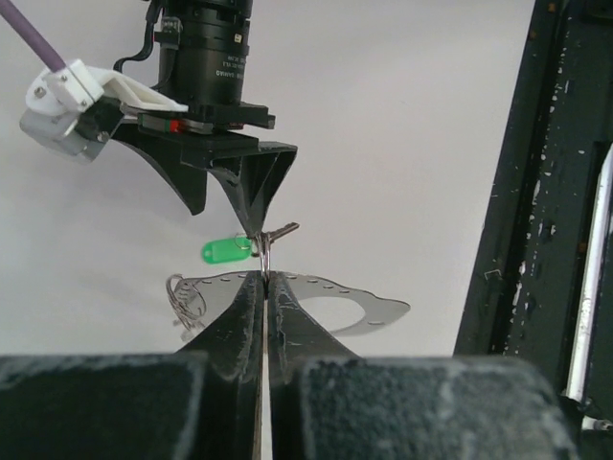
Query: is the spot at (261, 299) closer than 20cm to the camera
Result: yes
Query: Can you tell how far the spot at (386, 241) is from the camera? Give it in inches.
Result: I'd say 15.1in.
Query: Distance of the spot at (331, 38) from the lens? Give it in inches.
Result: Estimated at 18.3in.
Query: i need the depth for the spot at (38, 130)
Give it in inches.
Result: About 7.5in.
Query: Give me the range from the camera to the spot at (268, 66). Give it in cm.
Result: It's 45.7cm away.
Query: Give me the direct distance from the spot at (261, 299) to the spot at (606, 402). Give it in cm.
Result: Looks like 33.6cm.
